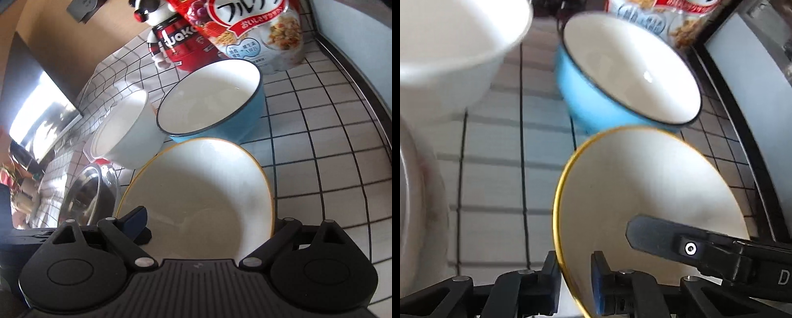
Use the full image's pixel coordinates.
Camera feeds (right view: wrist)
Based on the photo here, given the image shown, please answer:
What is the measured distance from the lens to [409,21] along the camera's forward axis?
209 millimetres

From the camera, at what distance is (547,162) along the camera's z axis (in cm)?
23.9

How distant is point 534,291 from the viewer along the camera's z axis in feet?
0.296

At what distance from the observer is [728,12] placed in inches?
15.42

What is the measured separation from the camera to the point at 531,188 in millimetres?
221

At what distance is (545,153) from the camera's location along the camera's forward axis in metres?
0.243

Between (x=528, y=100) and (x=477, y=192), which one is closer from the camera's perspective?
(x=477, y=192)

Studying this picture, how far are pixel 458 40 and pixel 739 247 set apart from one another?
26.4 cm

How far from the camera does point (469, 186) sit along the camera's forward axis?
0.198 m

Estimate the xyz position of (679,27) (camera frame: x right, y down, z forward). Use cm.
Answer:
(10.9, -17.1, 34.9)

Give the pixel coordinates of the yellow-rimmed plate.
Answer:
[637, 194]

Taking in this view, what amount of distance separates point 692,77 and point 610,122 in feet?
0.377

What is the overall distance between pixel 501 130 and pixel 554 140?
4.5cm

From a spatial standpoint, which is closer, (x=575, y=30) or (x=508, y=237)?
(x=508, y=237)

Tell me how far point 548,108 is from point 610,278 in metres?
0.199

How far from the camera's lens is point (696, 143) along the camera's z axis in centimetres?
35.1

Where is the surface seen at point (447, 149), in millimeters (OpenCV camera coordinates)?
(-111, -9, 204)

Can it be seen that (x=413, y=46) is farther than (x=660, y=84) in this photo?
No
